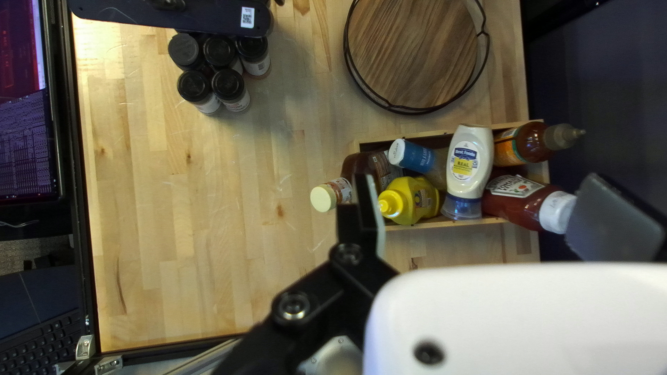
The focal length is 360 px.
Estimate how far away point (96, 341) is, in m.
0.586
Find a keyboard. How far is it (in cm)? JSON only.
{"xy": [38, 348], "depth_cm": 74.5}
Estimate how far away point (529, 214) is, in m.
0.463
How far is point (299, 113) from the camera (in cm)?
62.2
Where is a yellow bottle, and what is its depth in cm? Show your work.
Pixel: (408, 201)
Edge pixels: (403, 177), (414, 223)
Apparent span = sqrt((414 - 403)^2 + (223 - 177)^2) = 47 px
Real span ≈ 7.0 cm
Depth = focal length * real span / apparent span = 360 * 7.0 / 47 = 53.6 cm
